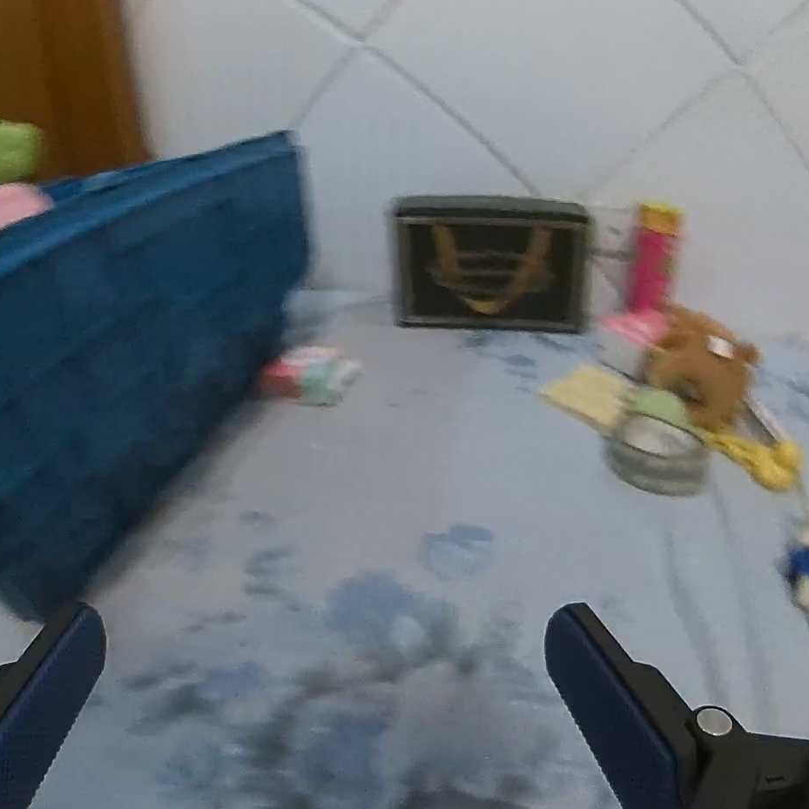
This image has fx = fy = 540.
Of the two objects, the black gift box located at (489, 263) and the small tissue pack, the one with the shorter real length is the small tissue pack.
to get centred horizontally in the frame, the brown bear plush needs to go left.
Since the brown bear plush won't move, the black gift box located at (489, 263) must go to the right in the image to meet it.
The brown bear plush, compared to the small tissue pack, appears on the right side in the image.
